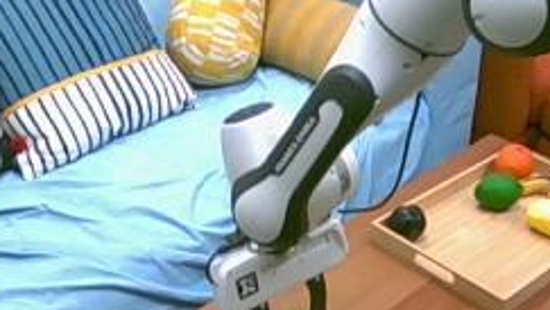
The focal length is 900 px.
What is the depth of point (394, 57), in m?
0.913
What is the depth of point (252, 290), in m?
1.187
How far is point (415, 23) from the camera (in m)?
0.890
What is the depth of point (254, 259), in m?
1.174
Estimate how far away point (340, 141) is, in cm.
94.8
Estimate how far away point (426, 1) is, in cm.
87.4
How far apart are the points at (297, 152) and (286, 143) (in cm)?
1.7
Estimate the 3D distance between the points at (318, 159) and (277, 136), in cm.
14.9
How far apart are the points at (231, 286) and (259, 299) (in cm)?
5.0
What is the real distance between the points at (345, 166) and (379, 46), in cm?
20.2
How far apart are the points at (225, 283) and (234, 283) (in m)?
0.013
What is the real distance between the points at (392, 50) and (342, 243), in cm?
39.5
